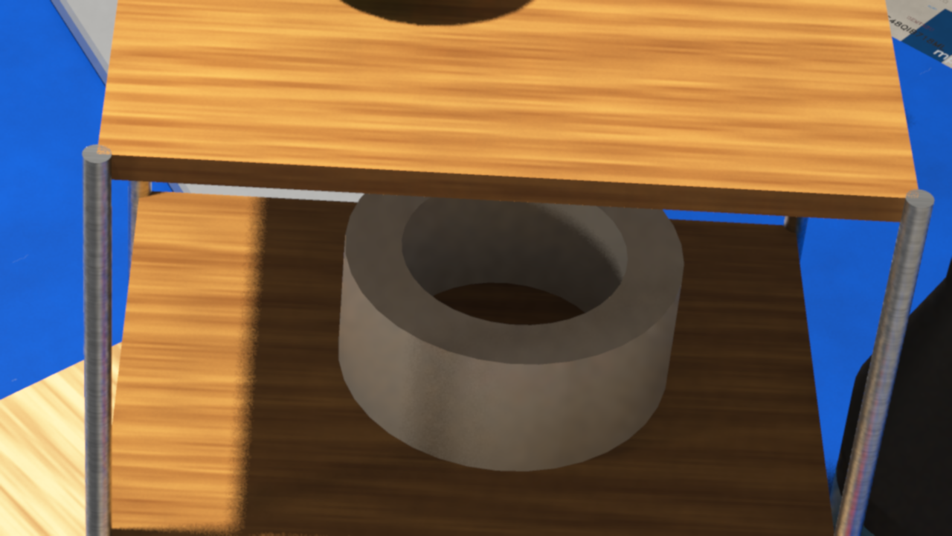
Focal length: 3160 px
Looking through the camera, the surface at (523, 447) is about 104.1 cm away.
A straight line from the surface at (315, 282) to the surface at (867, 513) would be 20.9 cm long.
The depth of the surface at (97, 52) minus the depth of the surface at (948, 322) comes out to 43.8 cm.
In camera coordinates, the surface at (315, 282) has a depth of 111.2 cm.
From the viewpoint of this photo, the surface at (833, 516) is 108.5 cm away.
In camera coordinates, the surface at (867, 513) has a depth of 106.0 cm.
